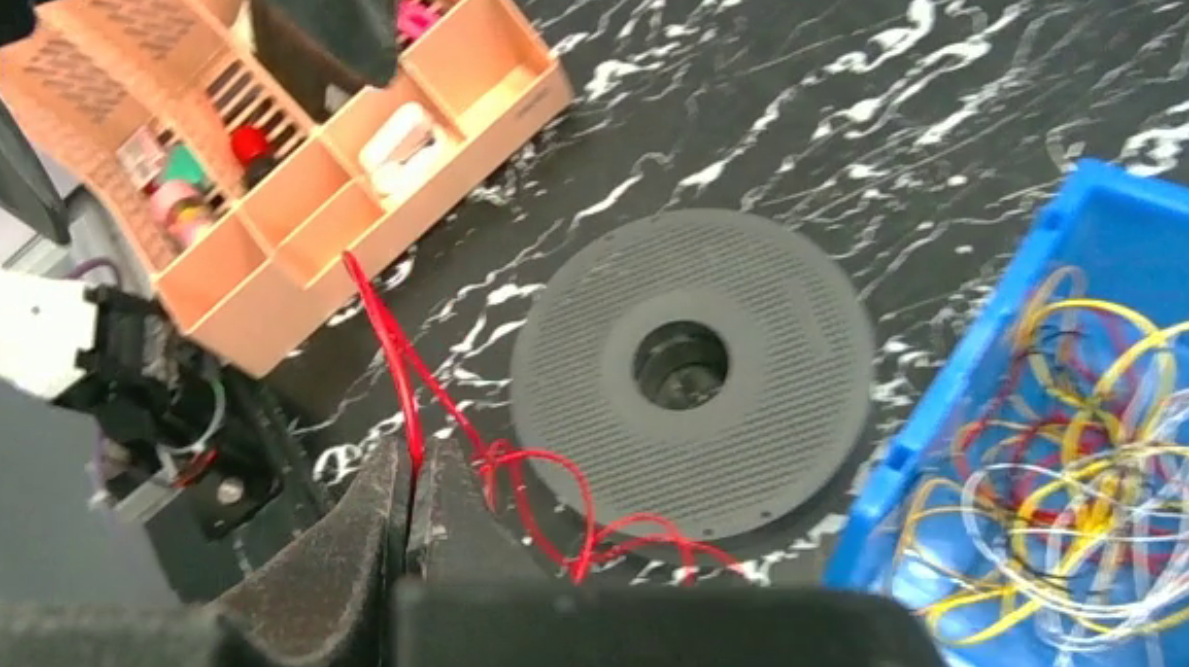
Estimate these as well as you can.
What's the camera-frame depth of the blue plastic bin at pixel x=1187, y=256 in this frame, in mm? 402mm, roughly.
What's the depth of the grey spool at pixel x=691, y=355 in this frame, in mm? 528mm, roughly.
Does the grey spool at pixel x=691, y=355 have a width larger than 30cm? no
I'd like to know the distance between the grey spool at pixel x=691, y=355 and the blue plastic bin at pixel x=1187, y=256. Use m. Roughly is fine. They're about 0.24m apart.
